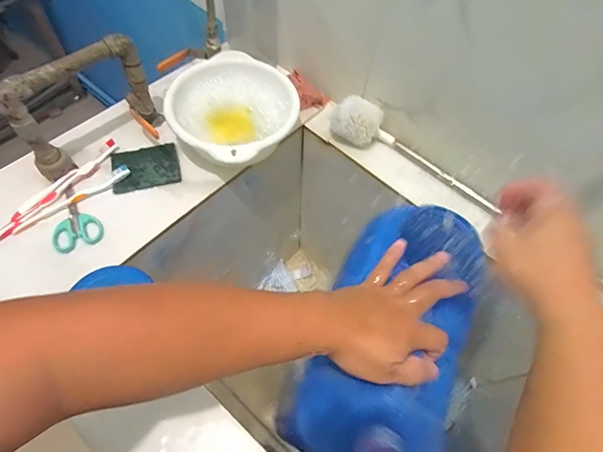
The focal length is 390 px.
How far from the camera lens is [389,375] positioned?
0.360m

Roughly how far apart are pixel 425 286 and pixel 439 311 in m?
0.077

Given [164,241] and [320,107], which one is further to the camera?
[320,107]

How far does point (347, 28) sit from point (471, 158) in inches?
11.79

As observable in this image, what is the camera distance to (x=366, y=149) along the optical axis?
0.676 meters

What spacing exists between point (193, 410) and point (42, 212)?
359mm

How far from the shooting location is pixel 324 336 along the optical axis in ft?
1.109

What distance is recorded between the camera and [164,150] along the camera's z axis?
2.081ft

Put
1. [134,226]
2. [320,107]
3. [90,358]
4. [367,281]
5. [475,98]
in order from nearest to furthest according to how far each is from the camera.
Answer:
[90,358] → [367,281] → [134,226] → [475,98] → [320,107]

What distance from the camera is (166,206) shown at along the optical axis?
584mm

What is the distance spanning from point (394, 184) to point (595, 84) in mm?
327

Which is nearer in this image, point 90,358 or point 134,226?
point 90,358

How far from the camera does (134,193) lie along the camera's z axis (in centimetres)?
59.3

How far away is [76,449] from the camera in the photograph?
0.728 meters

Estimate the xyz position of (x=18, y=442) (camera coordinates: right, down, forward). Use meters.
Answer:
(-0.174, 0.134, 0.237)

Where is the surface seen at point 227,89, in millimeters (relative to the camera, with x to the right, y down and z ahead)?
(-123, -228, 647)

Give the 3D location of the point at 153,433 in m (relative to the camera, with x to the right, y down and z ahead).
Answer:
(-0.167, 0.235, 0.437)

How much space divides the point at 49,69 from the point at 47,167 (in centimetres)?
14.8

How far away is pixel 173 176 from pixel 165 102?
0.114 meters

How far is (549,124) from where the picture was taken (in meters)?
0.615

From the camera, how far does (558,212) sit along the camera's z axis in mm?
313

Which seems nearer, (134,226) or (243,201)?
(134,226)

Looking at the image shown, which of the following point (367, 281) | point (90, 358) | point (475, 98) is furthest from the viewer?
point (475, 98)
